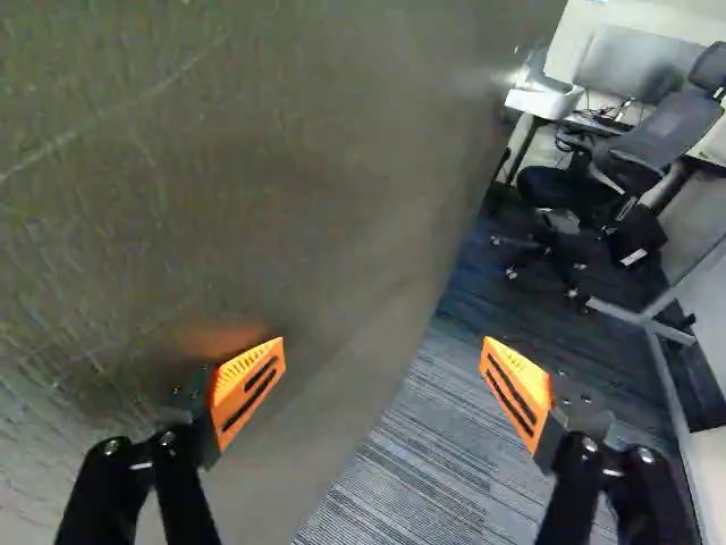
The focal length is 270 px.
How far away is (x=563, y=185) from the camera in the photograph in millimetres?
1491

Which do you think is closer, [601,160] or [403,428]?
[403,428]

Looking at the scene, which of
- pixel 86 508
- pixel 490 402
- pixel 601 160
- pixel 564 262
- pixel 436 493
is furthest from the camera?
pixel 564 262

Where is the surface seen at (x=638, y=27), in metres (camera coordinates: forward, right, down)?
(1.677, 1.745, -1.679)

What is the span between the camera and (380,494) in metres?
0.828

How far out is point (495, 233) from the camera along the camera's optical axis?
6.835 feet

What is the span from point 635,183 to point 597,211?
0.184 metres

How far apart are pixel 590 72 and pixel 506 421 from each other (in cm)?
235.9

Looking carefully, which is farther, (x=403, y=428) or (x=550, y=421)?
(x=403, y=428)

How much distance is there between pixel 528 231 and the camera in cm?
217.8

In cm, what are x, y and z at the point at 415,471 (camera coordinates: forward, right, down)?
(88.4, 14.0, 61.7)

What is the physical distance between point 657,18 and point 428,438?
9.546 feet

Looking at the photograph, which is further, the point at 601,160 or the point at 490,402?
the point at 601,160

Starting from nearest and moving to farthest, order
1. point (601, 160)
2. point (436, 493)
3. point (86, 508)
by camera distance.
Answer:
point (86, 508), point (436, 493), point (601, 160)

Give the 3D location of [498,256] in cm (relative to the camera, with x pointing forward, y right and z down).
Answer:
(186.2, 86.2, -18.7)

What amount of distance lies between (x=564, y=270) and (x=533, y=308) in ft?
1.479

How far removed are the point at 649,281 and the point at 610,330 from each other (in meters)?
0.796

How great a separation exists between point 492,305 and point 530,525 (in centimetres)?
93.8

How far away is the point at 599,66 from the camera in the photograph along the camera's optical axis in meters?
1.785

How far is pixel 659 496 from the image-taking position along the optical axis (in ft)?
0.273

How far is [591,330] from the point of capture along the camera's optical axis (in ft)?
4.753

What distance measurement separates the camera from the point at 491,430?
3.309 feet

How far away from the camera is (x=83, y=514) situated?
0.078m
